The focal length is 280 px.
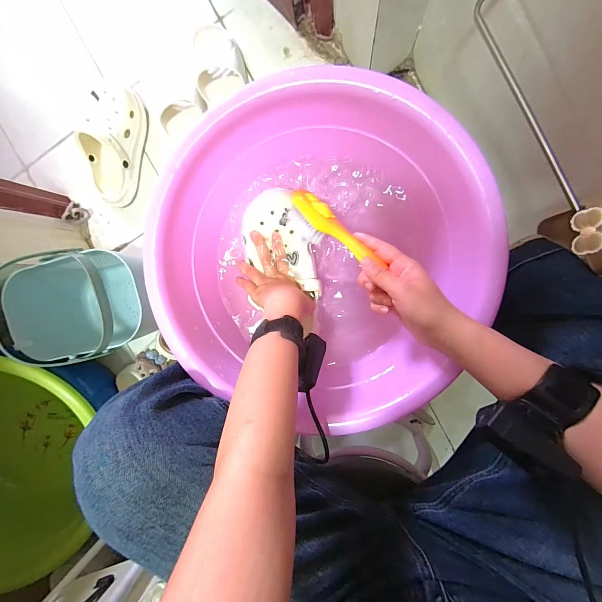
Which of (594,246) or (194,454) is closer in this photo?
(194,454)

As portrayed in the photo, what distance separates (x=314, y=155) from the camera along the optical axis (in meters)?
0.422

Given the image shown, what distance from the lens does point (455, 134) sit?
292 mm

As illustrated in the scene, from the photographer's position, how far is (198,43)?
615mm

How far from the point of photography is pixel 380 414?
340mm

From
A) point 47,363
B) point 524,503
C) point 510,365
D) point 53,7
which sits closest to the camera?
point 510,365

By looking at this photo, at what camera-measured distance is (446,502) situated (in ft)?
1.205

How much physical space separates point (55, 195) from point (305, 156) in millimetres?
642

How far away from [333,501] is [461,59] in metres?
0.680

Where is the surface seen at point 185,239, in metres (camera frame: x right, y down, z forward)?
(-0.157, -0.084, 0.388)

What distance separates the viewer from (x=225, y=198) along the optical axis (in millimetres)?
429

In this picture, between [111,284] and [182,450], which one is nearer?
[182,450]

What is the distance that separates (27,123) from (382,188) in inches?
35.01

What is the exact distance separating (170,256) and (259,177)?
0.596 feet

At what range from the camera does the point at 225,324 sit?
44.2 centimetres

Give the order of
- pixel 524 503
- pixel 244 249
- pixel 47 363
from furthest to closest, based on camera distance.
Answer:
pixel 47 363, pixel 244 249, pixel 524 503

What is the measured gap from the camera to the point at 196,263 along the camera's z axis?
0.415 meters

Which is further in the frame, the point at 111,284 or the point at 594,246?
the point at 111,284

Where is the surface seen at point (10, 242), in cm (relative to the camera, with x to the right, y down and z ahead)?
(-57.9, -11.6, 56.7)

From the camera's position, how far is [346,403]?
14.56 inches

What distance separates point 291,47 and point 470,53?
37.4cm

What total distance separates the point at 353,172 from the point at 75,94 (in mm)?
717

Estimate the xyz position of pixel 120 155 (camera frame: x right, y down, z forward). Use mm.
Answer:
(-398, -320, 627)
